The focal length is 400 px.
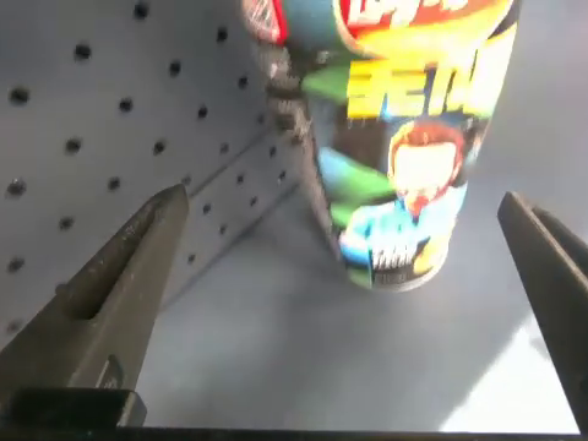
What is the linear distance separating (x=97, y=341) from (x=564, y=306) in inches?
4.00

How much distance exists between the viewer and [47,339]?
0.076 m

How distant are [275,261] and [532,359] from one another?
0.472ft

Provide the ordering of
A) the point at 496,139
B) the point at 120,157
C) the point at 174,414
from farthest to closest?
the point at 496,139 > the point at 174,414 > the point at 120,157

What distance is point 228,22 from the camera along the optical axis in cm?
17.0

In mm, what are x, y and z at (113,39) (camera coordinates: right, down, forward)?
(-63, -64, 144)

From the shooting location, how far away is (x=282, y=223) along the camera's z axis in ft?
0.835

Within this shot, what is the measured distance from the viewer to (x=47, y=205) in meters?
0.161

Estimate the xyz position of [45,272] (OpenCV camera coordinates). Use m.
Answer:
(-0.107, 0.022, 0.177)

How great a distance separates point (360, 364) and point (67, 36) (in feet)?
0.608

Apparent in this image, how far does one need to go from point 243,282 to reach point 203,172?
0.072m

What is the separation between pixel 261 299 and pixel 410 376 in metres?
0.091

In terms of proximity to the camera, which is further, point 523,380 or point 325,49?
point 523,380

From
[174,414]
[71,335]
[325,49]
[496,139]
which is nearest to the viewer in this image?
[71,335]

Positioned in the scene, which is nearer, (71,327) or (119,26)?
(71,327)

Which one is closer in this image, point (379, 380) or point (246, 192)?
point (379, 380)

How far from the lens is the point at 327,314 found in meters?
0.220

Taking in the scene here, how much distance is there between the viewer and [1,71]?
12.8 cm

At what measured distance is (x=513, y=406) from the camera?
0.179 metres

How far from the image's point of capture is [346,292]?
0.224m

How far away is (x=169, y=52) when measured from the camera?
0.160m

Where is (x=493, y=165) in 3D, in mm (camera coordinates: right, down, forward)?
(123, -34, 242)

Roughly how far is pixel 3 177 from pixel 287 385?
0.153 meters
